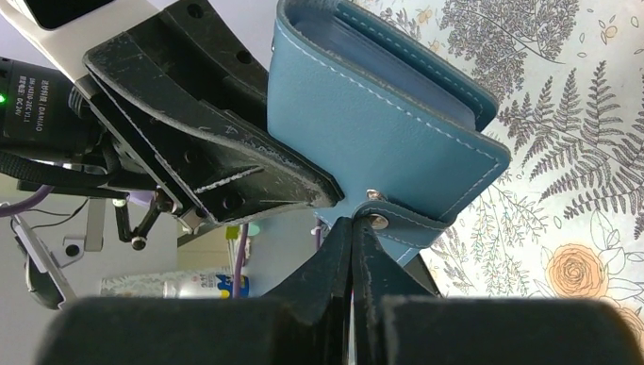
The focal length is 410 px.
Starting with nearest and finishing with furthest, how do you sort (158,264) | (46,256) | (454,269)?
(454,269) < (46,256) < (158,264)

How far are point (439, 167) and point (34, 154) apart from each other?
237mm

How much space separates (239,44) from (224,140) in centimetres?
5.8

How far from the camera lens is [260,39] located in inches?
27.37

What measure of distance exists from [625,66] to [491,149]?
203 mm

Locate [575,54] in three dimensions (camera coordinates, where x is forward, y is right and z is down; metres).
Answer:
(0.266, 0.176, -0.089)

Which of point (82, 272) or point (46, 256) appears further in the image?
point (82, 272)

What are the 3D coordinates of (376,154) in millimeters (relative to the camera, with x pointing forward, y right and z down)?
(131, 18, -9)

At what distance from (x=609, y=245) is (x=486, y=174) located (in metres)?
0.18

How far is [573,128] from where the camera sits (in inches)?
10.35

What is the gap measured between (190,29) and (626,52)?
10.04 inches

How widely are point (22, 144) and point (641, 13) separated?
1.219ft

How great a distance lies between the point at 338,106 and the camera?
126mm

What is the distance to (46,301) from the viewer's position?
2.196ft

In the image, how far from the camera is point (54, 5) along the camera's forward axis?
18.4 centimetres

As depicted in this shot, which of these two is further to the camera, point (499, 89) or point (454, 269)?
point (454, 269)

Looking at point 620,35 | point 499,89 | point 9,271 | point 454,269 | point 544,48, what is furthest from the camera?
point 9,271

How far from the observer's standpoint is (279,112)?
150 millimetres

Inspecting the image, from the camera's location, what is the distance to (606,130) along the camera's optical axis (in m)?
0.24

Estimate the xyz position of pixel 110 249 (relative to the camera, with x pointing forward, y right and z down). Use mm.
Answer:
(2390, -1182, 376)

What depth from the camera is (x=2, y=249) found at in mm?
2106

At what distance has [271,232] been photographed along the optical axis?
2.572 feet

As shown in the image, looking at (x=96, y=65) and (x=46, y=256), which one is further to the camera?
(x=46, y=256)
